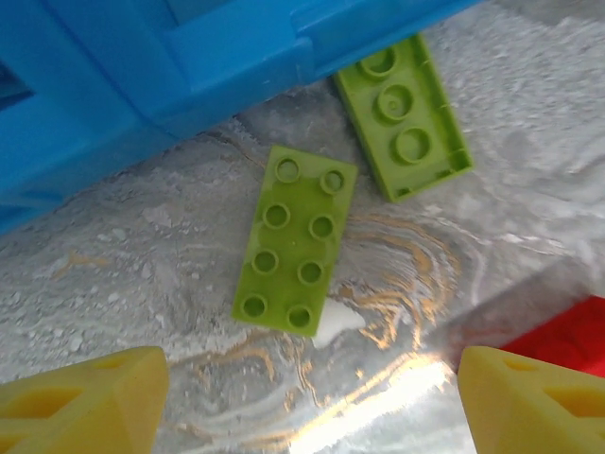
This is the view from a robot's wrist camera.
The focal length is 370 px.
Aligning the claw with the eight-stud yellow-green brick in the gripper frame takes 0.2 in to the left and 0.4 in up.
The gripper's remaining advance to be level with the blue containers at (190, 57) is 0.8 in.
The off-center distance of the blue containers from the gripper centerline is 1.1 in to the left.
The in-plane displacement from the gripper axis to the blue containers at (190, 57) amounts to 1.1 in to the left and 2.8 in up.
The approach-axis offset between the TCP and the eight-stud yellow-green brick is 1.8 in.
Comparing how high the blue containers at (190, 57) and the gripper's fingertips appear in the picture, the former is higher.
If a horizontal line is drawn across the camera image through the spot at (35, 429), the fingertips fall above it.
